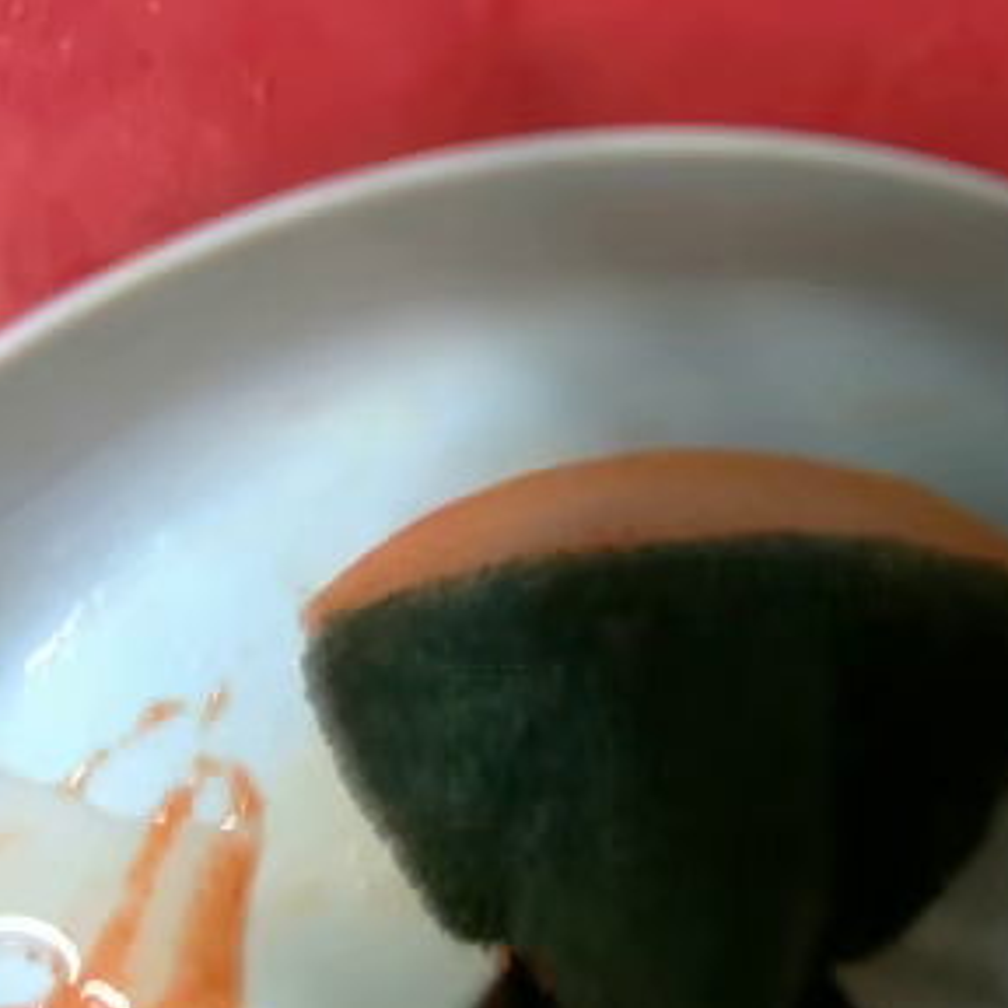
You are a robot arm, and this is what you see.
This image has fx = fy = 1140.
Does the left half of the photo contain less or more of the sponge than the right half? Less
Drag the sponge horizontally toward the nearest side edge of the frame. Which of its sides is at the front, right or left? Right
